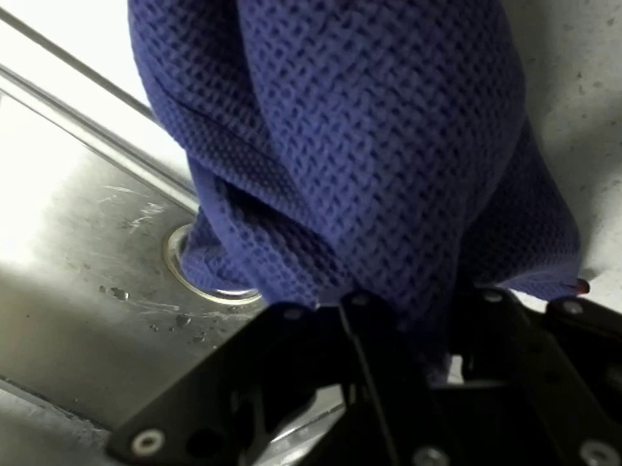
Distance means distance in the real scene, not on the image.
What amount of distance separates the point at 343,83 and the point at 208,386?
0.273 feet

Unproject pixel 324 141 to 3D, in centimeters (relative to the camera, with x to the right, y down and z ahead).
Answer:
(0.4, -2.5, 13.1)

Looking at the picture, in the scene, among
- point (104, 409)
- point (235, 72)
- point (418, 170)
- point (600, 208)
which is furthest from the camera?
point (104, 409)

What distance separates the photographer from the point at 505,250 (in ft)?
0.549

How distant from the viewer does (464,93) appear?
0.126 m

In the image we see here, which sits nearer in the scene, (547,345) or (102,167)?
(547,345)

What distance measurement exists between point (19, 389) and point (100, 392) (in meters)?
0.080

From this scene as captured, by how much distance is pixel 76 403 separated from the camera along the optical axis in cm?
51.8

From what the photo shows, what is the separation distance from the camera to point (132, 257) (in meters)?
0.518

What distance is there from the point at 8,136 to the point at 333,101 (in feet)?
1.356

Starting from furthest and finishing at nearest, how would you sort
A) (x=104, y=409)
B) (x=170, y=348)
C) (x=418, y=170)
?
(x=170, y=348), (x=104, y=409), (x=418, y=170)

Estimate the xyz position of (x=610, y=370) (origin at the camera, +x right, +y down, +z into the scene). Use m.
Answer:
(0.069, 0.032, 0.110)

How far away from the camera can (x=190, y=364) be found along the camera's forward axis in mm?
606

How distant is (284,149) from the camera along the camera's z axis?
0.457ft

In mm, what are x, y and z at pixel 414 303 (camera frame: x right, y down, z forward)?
(28, 19, 128)

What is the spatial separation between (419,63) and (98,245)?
472 millimetres

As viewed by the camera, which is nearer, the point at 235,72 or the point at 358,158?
the point at 358,158

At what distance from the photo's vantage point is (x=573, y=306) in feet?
0.389

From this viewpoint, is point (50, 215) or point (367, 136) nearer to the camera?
point (367, 136)

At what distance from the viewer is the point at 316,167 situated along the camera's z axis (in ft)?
0.439

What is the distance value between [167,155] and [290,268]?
0.459ft

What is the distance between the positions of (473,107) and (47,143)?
0.416 m

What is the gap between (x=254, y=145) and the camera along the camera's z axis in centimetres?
15.2
